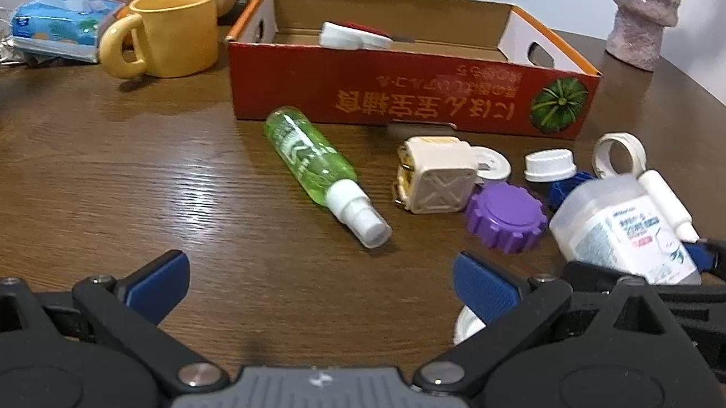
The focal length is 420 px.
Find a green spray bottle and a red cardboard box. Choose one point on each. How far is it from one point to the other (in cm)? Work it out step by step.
Green spray bottle: at (319, 168), depth ≈ 25.4 cm
Red cardboard box: at (467, 70), depth ≈ 30.9 cm
Offset across the image ≈ 13.8 cm
Depth offset = 30.9 − 25.4 = 5.5 cm
Total distance = √(offset across the image² + depth offset²) = √(13.8² + 5.5²) = 14.9 cm
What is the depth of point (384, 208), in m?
0.267
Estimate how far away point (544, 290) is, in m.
0.083
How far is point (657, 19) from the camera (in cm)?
49.3
